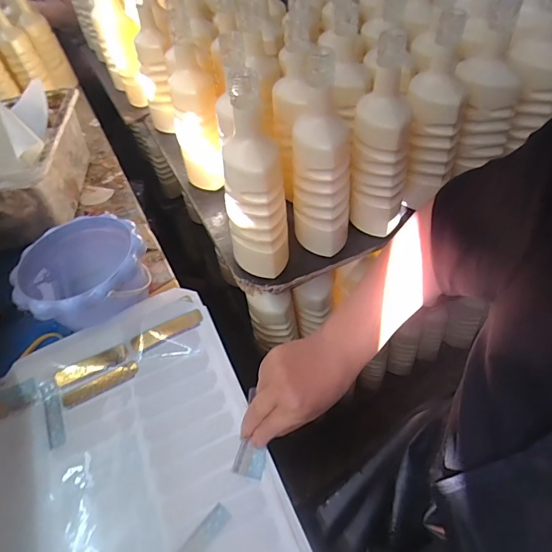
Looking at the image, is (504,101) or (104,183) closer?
(504,101)

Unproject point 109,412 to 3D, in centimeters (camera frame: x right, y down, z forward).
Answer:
(-19.6, 16.1, 48.8)

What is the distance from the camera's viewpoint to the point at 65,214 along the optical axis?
0.697 m

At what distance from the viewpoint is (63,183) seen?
0.702 m

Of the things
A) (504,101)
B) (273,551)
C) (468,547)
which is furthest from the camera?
(504,101)

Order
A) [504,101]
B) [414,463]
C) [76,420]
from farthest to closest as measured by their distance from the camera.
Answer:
[504,101], [76,420], [414,463]

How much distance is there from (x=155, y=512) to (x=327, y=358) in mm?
223

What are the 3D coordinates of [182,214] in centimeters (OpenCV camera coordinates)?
(-27.6, -18.2, 121.7)

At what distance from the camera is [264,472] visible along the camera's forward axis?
0.417m

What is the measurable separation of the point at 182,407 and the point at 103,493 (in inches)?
4.39

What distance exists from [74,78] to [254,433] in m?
1.151

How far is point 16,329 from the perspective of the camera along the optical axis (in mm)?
663

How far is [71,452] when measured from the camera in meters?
0.467

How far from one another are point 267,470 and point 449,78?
19.38 inches

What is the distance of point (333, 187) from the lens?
19.30 inches

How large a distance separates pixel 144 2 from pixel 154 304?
1.806 ft

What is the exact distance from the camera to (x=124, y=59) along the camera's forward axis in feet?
2.996

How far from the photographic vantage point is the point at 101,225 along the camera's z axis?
1.817 ft

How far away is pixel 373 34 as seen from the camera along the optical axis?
2.098 feet

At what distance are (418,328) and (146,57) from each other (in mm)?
681

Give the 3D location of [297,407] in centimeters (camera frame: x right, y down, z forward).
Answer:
(2.0, 12.2, 38.6)

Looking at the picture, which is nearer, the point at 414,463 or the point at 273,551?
the point at 273,551
